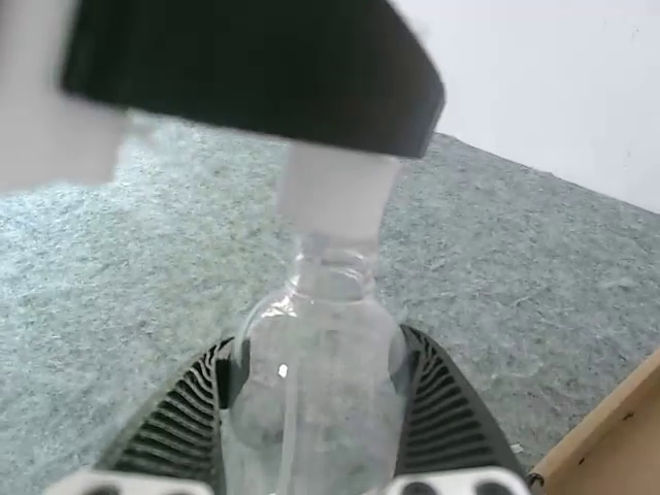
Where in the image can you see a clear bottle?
(309, 411)

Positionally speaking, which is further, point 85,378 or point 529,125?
point 529,125

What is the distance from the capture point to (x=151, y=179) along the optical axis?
14.78 inches

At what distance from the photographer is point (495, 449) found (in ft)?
0.272

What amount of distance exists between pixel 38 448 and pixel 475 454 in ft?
0.738

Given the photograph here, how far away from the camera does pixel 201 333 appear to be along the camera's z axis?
26.7 centimetres

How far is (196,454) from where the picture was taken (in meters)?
0.085

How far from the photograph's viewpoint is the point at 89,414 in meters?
0.233

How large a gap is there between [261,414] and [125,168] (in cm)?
33.4

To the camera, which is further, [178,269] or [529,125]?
[529,125]

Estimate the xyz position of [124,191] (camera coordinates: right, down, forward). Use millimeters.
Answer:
(-168, -45, 365)

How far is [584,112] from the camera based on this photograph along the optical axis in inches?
17.31

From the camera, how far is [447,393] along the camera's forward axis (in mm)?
98

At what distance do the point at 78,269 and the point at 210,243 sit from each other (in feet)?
0.275

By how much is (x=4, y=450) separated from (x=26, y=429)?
0.040 feet

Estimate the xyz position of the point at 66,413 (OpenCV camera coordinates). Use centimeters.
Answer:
(-13.7, 8.2, 23.4)

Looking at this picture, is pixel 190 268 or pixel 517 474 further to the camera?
pixel 190 268

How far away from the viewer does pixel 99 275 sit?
29.8 cm
